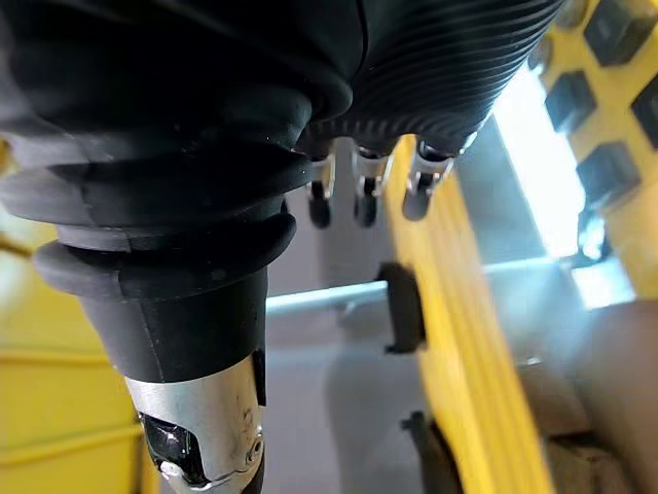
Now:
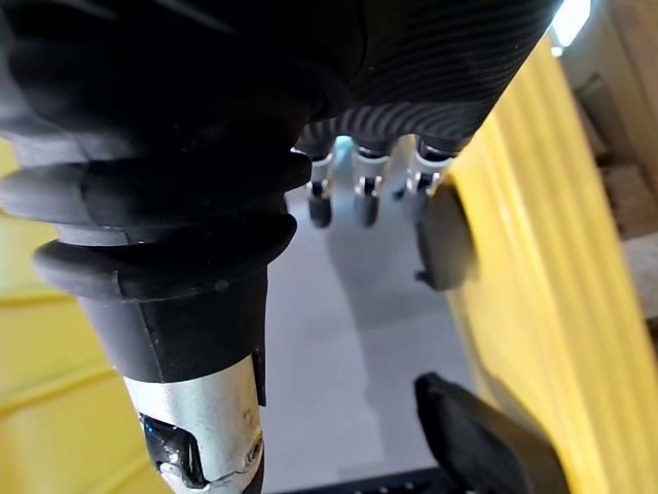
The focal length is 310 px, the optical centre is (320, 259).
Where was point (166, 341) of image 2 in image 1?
on the gripper
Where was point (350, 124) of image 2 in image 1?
on the gripper
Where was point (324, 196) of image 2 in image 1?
on the gripper
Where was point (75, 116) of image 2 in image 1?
on the gripper
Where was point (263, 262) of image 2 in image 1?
on the gripper
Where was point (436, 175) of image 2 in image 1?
on the gripper
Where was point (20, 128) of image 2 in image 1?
on the gripper
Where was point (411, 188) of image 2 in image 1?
on the gripper
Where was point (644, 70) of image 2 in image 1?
[626, 337]
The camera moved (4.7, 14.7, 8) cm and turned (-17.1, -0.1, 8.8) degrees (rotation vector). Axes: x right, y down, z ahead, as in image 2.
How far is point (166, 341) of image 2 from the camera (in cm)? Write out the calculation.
Same point in image 1: it moves with the camera, so can't triangulate
Estimated depth ≈ 7.5 cm
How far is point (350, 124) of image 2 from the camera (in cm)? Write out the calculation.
Same point in image 1: it moves with the camera, so can't triangulate
Estimated depth ≈ 9.8 cm
